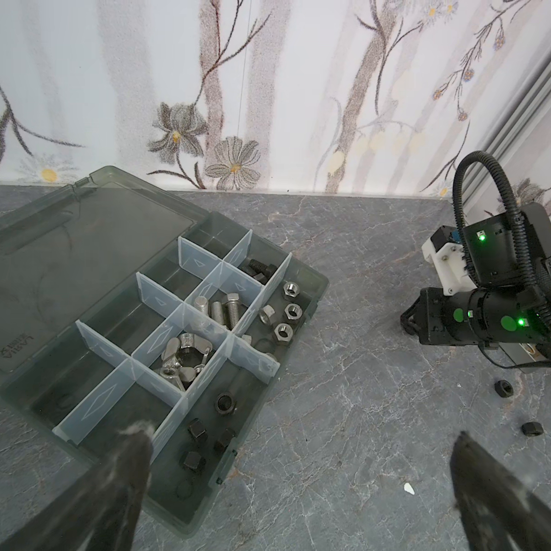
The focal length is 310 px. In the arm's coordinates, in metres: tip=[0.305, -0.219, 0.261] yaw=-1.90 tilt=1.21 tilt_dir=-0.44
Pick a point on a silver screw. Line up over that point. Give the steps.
Silver screw: at (233, 301)
Going straight down, the gripper lands at: (217, 526)
Gap right in the image ≈ -0.017 m, after correcting for the viewing angle (in raw pixels, the point is right of the landing spot)
Gap up in the image ≈ 0.214 m
Image right, in the arm's axes = (cos(yaw), sin(yaw)) = (cos(-1.90), sin(-1.90)) = (-0.323, -0.946)
Image up, in the arm's axes = (-sin(yaw), cos(yaw)) = (0.946, -0.323)
Move = gap right × image right + gap up × image up = -0.017 × (-0.323, -0.946) + 0.214 × (0.946, -0.323) = (0.208, -0.053) m
Goal = tip + move = (0.305, -0.219) + (0.208, -0.053) = (0.513, -0.272) m
Distance to move = √(0.208² + (-0.053)²) = 0.215 m
Already lined up (within 0.02 m)? 0.215 ≥ 0.02, so no
